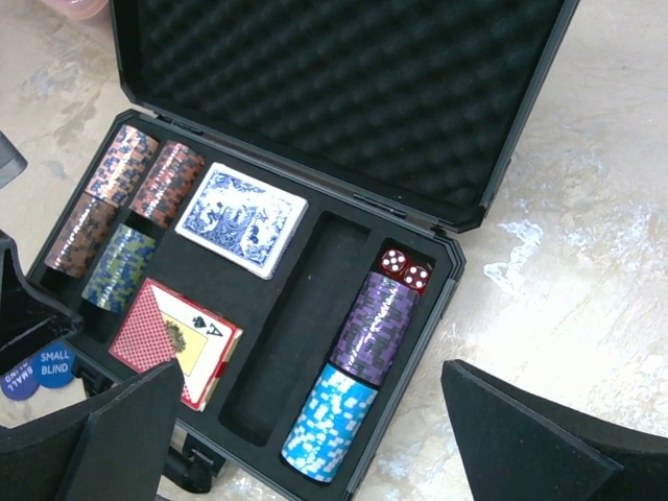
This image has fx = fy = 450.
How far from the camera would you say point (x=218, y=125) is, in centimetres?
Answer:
Estimated at 38.2 cm.
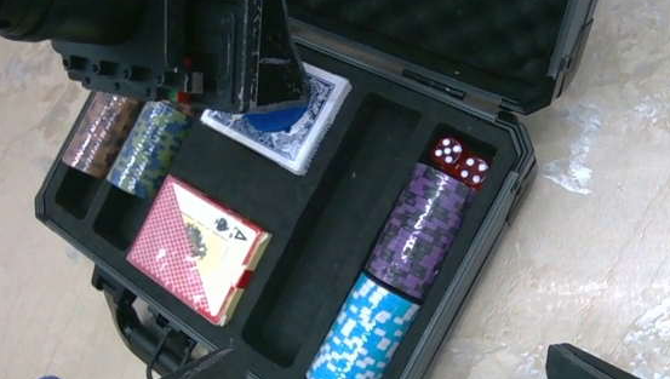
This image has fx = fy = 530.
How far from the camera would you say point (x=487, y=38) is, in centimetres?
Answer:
Estimated at 29.8 cm.
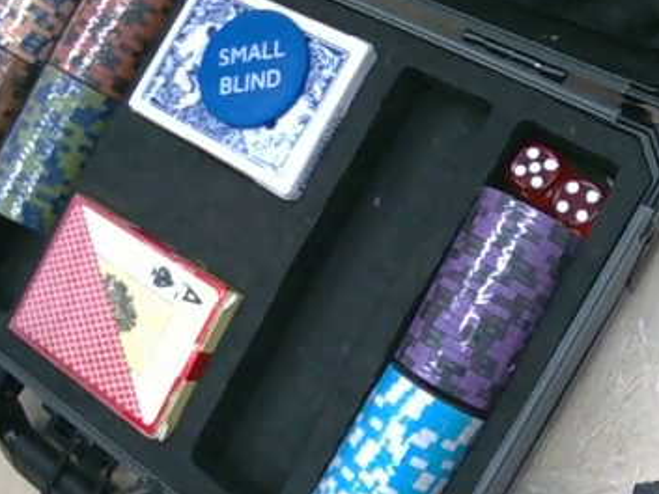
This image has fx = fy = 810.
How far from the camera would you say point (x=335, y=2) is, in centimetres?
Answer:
Estimated at 32.6 cm.
